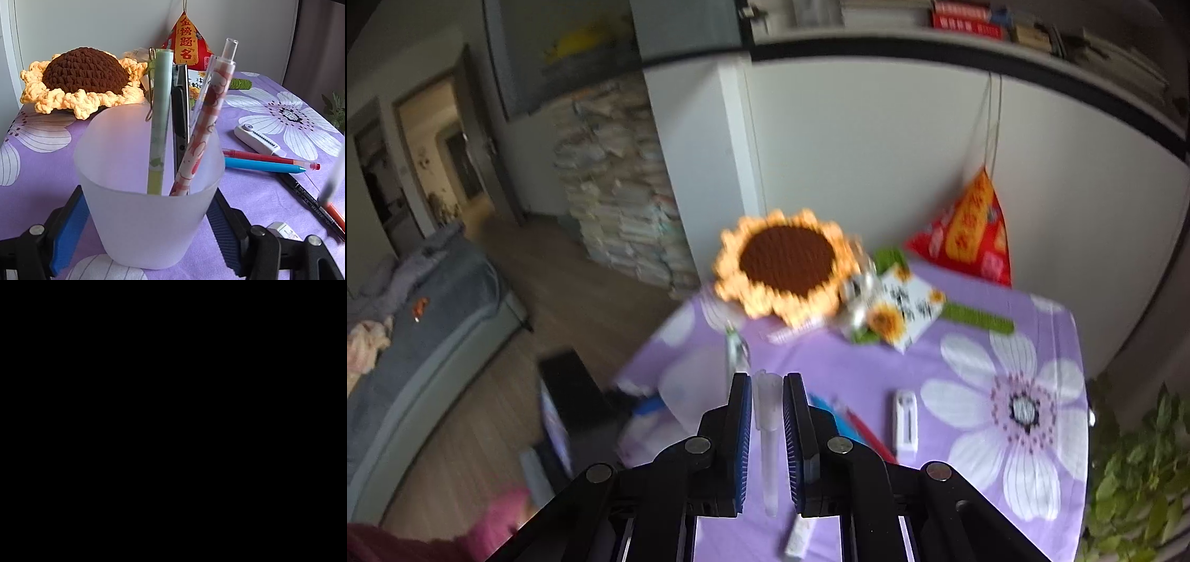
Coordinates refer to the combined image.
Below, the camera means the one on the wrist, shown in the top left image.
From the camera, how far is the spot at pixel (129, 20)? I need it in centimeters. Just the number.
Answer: 53.0
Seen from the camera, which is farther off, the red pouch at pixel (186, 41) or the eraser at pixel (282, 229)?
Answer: red pouch
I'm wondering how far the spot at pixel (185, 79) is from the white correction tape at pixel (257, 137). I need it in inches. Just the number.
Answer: 7.0
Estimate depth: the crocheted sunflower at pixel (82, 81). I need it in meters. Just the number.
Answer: 0.242
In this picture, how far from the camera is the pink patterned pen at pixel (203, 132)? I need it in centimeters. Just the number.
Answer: 8.5
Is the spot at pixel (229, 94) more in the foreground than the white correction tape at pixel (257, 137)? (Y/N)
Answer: N
